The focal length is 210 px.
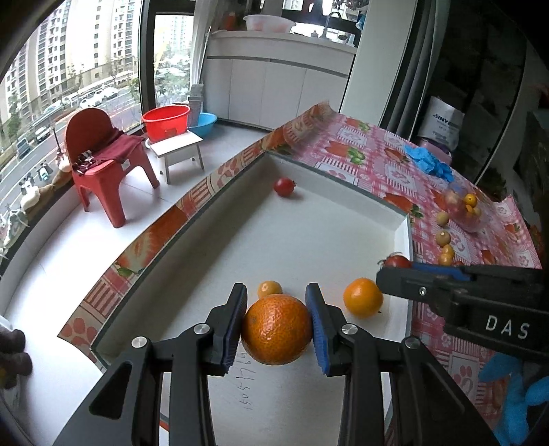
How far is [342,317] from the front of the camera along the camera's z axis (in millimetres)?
87

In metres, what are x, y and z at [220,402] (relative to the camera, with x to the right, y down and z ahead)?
(-0.040, 0.120, 0.112)

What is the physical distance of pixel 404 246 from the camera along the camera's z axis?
0.704ft

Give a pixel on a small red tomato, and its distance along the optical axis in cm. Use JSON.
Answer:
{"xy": [284, 187], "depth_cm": 25.1}

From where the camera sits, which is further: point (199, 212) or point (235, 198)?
point (235, 198)

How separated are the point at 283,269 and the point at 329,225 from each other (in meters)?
0.085

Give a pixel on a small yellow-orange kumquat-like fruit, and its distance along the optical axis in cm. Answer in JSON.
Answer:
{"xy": [269, 288], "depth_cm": 15.9}

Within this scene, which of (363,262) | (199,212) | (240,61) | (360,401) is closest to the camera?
(360,401)

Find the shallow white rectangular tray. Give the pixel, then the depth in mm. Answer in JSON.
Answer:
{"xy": [360, 197], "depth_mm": 254}

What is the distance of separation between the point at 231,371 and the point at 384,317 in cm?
14.7

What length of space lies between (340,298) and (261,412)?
0.121m

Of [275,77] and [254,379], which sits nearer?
[254,379]

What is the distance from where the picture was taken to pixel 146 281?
0.137 metres

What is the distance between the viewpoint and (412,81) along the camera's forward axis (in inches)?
31.35

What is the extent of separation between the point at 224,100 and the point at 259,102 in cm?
31.4

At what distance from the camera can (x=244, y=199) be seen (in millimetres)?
247

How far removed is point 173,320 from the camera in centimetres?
14.6

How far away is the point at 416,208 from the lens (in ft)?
1.025

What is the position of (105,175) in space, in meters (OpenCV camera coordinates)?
(-0.741, -0.255, 0.664)

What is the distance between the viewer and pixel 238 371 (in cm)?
13.1

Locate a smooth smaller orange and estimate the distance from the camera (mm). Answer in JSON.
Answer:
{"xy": [362, 296], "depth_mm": 156}
